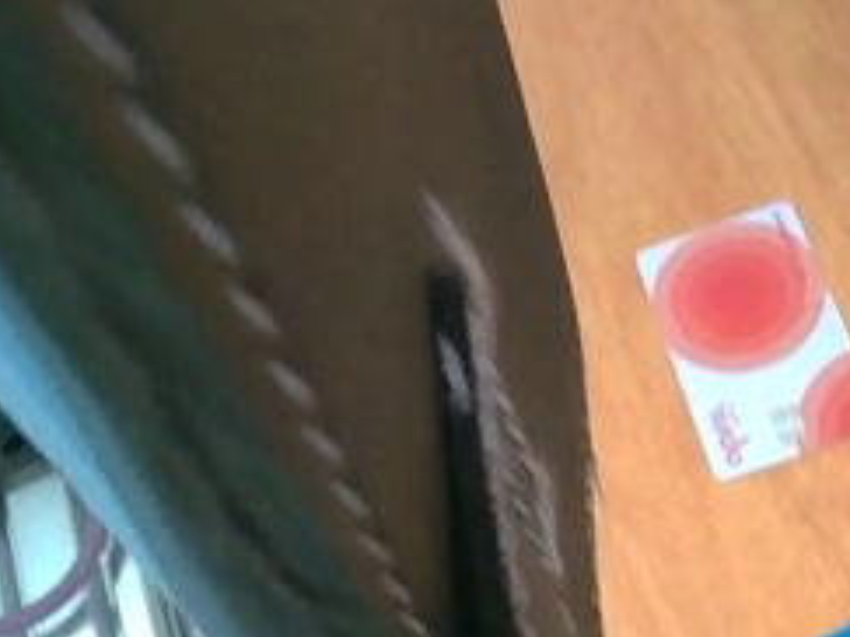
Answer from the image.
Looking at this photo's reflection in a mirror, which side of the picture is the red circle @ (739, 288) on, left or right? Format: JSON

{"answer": "left"}

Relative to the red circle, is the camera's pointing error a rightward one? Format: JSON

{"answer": "no"}

